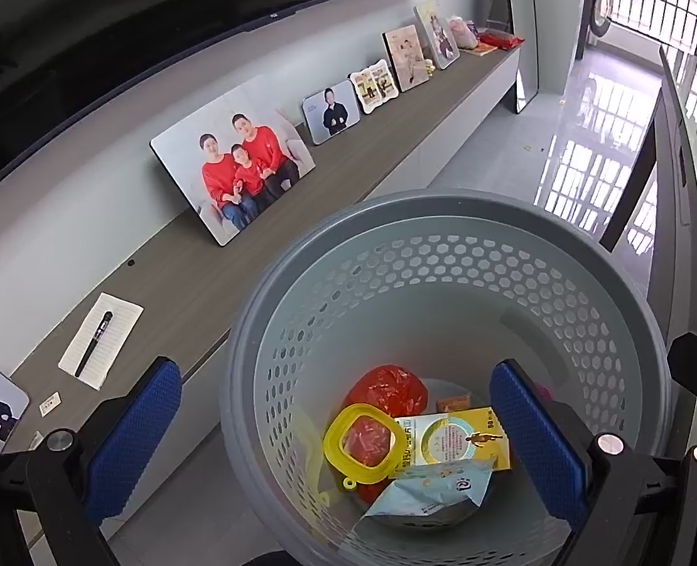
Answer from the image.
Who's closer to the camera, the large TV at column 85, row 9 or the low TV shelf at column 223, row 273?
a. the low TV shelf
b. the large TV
b
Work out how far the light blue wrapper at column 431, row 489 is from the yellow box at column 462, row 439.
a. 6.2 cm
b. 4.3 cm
a
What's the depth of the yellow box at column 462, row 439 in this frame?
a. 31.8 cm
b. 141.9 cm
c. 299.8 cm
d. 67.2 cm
a
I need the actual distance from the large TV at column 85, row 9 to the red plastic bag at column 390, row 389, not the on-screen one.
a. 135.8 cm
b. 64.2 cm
b
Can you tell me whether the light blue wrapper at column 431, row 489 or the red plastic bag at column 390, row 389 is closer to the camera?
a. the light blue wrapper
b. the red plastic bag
a
